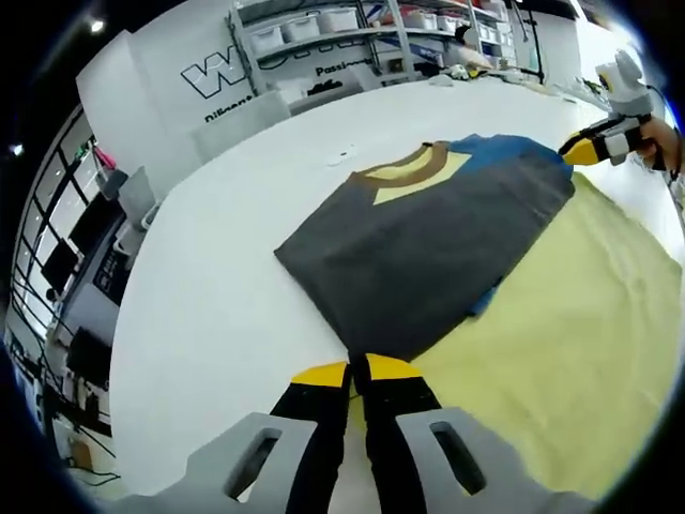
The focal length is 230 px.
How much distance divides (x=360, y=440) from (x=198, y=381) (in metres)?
0.136

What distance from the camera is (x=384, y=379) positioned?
0.271 ft

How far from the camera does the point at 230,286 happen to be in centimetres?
19.8

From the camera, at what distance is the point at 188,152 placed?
1.710 metres

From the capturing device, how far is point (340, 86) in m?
1.582

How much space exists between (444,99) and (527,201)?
0.527 m

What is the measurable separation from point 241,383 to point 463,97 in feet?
2.558

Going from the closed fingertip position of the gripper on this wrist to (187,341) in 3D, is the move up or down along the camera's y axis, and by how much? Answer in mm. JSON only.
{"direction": "down", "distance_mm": 29}

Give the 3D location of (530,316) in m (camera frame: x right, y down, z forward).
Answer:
(0.115, 0.037, 0.105)

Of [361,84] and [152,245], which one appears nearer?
[152,245]

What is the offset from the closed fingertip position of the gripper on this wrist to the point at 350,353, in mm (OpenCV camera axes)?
(4, 5, -2)

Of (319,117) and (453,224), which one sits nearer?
(453,224)

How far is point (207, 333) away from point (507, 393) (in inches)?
8.97

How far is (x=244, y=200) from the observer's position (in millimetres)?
317

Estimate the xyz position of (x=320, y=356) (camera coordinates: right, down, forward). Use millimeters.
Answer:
(-17, 62, 133)

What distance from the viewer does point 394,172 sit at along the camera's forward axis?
0.795ft

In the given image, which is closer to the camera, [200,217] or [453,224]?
[453,224]

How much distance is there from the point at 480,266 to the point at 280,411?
0.142 meters

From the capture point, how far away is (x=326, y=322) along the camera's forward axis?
5.80 inches

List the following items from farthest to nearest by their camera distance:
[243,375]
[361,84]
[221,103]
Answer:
[221,103] → [361,84] → [243,375]

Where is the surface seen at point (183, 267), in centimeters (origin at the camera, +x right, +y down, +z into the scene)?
(-22.3, 1.3, 25.1)

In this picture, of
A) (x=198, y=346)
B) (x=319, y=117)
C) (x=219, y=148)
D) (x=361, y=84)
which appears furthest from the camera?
(x=361, y=84)

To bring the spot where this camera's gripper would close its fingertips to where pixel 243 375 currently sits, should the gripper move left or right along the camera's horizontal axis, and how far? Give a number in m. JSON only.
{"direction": "left", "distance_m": 0.072}

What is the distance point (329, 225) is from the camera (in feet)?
0.686

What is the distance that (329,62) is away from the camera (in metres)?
1.874

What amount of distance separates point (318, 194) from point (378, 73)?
2.900m

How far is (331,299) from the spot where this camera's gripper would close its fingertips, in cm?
3.6
